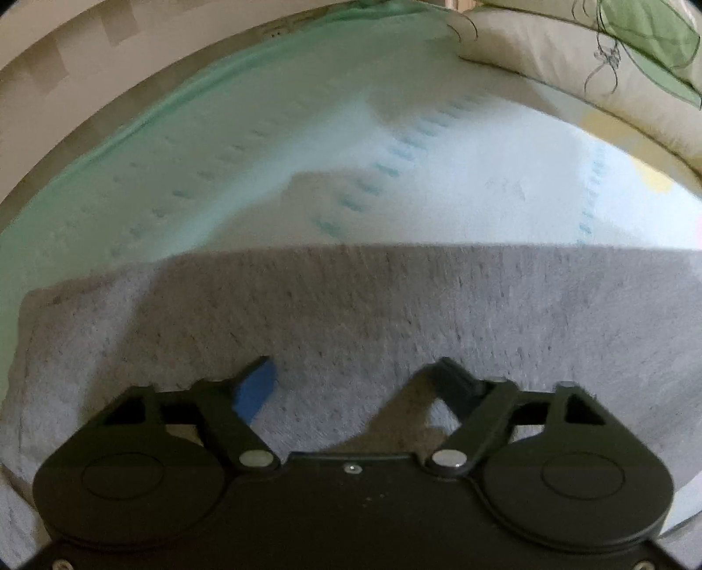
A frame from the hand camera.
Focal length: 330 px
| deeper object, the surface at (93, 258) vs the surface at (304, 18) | surface at (304, 18) |
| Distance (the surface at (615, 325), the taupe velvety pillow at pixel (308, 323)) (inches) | not visible |
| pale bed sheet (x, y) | (395, 175) |
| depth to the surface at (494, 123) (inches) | 10.7 |
